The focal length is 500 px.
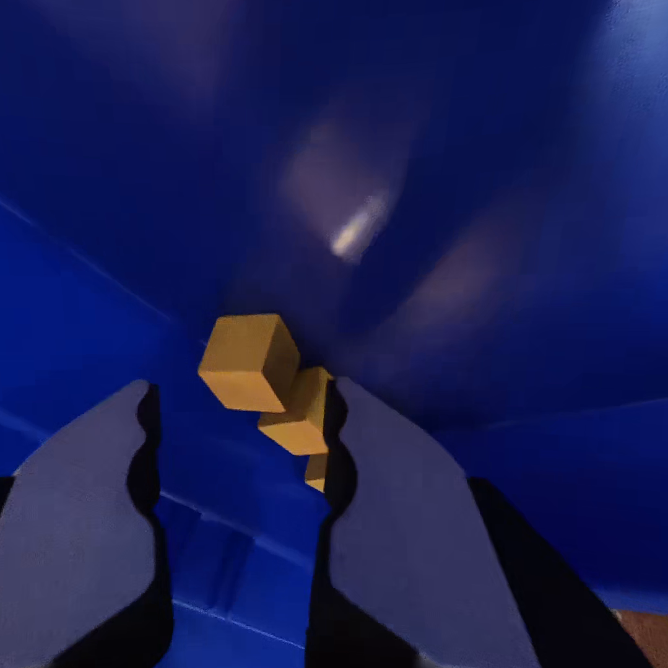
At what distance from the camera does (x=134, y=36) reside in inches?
3.57

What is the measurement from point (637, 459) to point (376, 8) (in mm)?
116

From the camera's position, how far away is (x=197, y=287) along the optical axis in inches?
5.46

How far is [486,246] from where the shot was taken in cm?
11.3

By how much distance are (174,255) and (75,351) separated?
3.8 cm

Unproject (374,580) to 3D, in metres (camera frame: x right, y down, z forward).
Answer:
(0.006, 0.036, 0.069)

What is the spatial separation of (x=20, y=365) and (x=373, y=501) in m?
0.09

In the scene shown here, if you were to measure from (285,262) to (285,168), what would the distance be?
0.03 m

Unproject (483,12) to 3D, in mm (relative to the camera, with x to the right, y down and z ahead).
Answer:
(19, -43, 83)

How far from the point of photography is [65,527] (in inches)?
2.77

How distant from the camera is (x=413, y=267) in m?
0.12

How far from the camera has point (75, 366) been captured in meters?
0.13

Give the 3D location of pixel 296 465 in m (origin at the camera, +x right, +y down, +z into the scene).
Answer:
(-0.014, 0.048, 0.176)

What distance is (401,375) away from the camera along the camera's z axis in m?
0.15

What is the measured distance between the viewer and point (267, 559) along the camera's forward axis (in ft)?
0.52

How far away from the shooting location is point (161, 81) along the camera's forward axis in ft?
0.32
